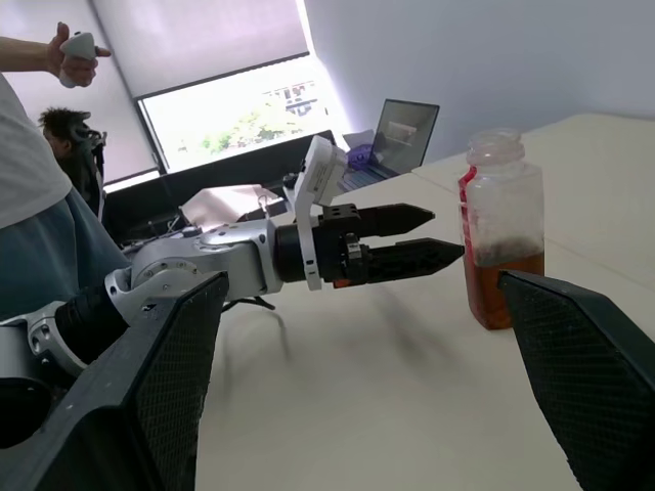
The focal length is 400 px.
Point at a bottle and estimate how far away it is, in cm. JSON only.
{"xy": [501, 188], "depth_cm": 27.2}
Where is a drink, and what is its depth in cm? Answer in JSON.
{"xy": [487, 306], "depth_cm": 31.4}
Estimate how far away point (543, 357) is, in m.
0.083
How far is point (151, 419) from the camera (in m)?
0.061
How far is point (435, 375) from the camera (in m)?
0.302
